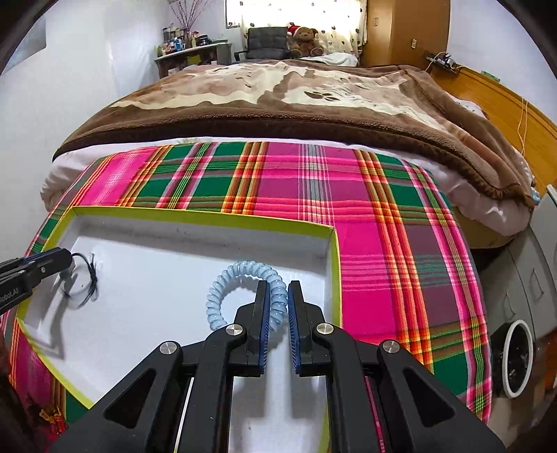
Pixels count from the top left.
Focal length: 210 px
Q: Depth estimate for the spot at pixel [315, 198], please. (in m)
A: 0.199
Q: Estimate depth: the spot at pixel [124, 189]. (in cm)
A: 21.8
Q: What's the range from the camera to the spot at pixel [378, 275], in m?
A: 0.147
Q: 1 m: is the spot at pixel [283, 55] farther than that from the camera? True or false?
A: True
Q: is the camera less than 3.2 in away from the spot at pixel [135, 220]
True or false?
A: False
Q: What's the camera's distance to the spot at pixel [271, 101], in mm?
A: 502
